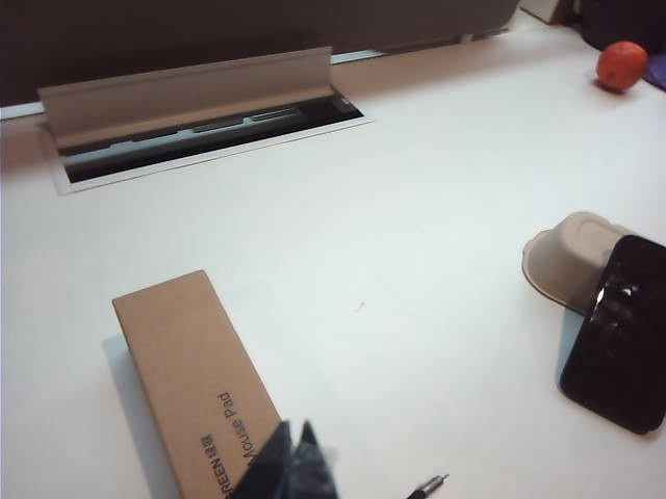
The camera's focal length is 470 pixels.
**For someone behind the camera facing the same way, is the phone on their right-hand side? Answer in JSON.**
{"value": "yes"}

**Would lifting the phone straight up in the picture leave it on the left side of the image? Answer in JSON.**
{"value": "no"}

